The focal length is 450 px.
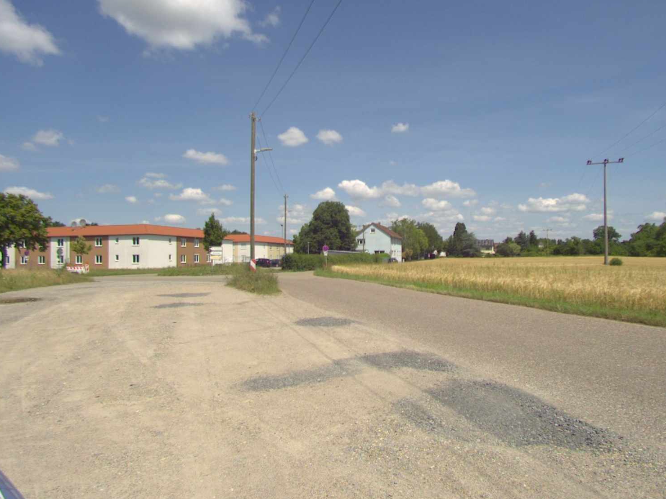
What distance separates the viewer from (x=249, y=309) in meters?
13.2

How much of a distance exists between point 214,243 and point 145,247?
27.8 metres

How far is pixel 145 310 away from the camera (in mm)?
13252

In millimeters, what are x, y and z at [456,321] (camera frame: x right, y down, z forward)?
(2551, 1447, 9202)

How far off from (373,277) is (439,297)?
13.4 meters

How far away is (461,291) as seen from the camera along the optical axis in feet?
50.4

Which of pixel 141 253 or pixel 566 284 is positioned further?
pixel 141 253

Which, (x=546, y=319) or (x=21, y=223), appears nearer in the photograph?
(x=546, y=319)

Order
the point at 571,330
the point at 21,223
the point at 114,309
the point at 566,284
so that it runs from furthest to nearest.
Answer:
the point at 21,223 → the point at 114,309 → the point at 566,284 → the point at 571,330

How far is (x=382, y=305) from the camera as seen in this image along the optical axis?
12.7 metres

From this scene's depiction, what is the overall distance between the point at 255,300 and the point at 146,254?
61.7 meters

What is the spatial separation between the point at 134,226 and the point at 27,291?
54.4 metres

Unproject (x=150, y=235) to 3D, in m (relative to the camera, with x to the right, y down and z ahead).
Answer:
(-29.04, -2.13, 71.86)

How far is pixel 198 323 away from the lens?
10.3 m

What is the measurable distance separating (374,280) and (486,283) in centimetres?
855

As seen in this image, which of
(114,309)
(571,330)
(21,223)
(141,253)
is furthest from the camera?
(141,253)

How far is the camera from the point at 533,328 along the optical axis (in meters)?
8.03

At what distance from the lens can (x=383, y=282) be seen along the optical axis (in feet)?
73.1

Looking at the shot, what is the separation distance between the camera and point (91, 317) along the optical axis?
1201cm

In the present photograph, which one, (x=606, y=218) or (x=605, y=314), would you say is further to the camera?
(x=606, y=218)

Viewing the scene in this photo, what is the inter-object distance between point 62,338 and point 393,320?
665 centimetres

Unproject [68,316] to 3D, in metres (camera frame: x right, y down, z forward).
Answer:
(-7.18, 1.78, 12.33)

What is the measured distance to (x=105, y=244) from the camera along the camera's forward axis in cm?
7380
